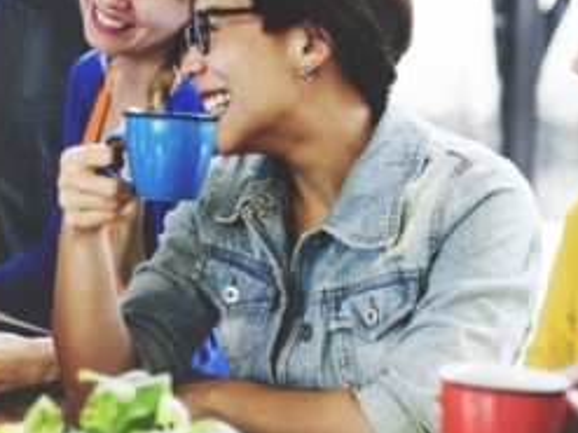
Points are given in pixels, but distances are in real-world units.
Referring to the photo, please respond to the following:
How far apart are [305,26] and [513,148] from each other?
233 cm

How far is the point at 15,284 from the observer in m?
2.38

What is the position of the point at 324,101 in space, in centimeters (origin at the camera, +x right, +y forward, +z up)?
(5, 193, 15)

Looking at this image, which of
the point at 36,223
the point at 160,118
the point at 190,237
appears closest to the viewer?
the point at 160,118

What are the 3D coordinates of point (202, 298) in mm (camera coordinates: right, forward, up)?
(-120, 2002, -113)

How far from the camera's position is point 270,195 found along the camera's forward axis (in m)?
1.96

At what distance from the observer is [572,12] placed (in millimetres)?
4121

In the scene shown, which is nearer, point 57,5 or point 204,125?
point 204,125

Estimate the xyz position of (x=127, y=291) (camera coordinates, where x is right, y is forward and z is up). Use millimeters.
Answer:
(-225, 2014, -104)

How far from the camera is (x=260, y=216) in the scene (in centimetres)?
194

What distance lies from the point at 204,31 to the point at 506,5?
2.28 m

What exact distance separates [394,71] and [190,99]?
16.8 inches

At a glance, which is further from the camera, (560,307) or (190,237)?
(190,237)

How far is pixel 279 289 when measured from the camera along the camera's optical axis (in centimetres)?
190

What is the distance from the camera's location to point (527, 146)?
163 inches

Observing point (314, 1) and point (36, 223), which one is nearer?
point (314, 1)

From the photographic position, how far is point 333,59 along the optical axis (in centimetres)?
193

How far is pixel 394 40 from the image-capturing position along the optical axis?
6.43 feet

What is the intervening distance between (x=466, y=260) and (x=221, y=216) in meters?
0.38

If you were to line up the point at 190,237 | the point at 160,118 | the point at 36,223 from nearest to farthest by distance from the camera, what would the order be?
the point at 160,118, the point at 190,237, the point at 36,223

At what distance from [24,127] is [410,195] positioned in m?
1.12

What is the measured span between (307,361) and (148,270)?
0.30m

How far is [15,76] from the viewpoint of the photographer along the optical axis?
108 inches
